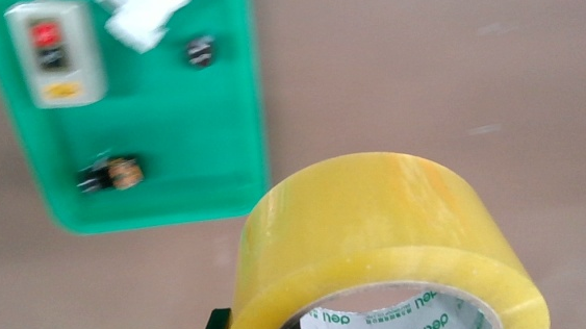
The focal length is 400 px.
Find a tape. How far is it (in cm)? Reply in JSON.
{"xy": [383, 222], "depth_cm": 10.9}
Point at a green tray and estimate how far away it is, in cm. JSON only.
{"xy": [190, 122], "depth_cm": 48.2}
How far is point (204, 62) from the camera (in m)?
0.410
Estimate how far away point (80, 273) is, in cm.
56.9
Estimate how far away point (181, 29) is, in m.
0.434
